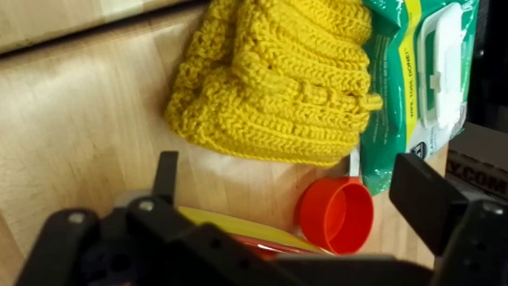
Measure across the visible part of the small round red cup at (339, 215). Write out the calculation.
Real span ≈ 7.7 cm
Endpoints: (299, 215), (373, 215)
Span in pixels = 373 - 299 = 74 px
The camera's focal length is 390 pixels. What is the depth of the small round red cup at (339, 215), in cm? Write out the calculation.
Distance from the camera = focal length * real span / span in pixels = 390 * 7.7 / 74 = 40.6 cm
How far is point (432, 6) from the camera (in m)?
0.34
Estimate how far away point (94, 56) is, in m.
0.25
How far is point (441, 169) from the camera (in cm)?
53.2
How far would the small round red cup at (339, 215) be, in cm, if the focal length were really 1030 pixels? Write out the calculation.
Distance from the camera = focal length * real span / span in pixels = 1030 * 7.7 / 74 = 107.2 cm
